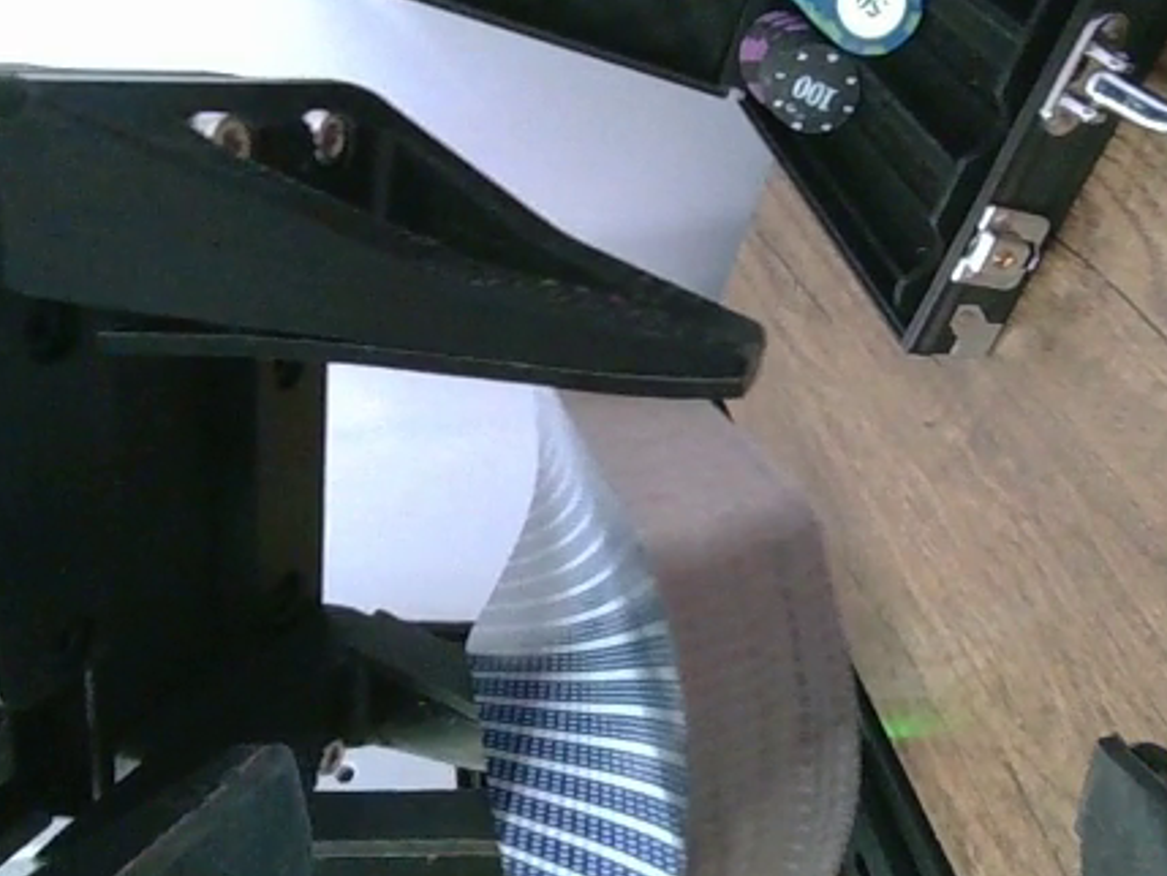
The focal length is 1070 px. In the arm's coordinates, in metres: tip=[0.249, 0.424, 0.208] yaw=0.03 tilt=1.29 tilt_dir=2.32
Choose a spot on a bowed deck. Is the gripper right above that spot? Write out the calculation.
Bowed deck: pixel (681, 722)
Where the gripper would land: (692, 804)
Gap right in the image ~ 0.012 m
Gap up in the image ~ 0.007 m
Image right, in the arm's axes = (cos(yaw), sin(yaw)) = (cos(0.03), sin(0.03)) = (1.000, 0.030)
Image up, in the arm's axes = (-sin(yaw), cos(yaw)) = (-0.030, 1.000)
Move = gap right * image right + gap up * image up = 0.012 * (1.000, 0.030) + 0.007 * (-0.030, 1.000) = (0.012, 0.007) m
New position = tip + move = (0.249, 0.424) + (0.012, 0.007) = (0.261, 0.431) m
Distance to move = sqrt(0.012**2 + 0.007**2) = 0.014 m
Lined up (within 0.02 m)? 0.014 < 0.02, so yes
